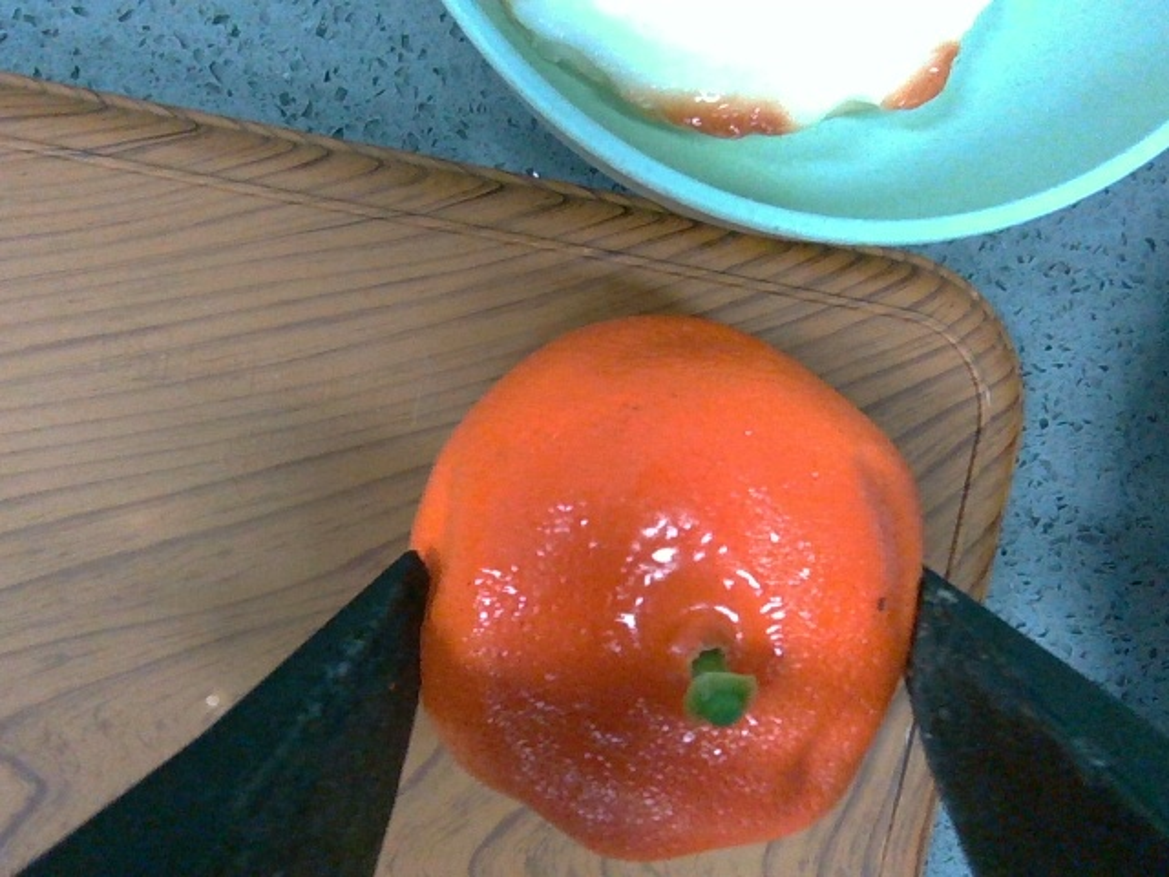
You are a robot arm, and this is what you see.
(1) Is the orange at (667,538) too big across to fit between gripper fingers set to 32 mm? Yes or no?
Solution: yes
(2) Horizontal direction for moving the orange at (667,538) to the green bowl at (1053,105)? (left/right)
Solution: right
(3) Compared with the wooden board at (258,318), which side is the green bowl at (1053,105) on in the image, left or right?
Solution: right
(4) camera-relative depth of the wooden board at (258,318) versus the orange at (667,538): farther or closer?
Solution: farther
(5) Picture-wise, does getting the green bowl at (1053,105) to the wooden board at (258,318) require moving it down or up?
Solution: down
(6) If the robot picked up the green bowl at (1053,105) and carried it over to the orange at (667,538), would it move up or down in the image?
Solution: down
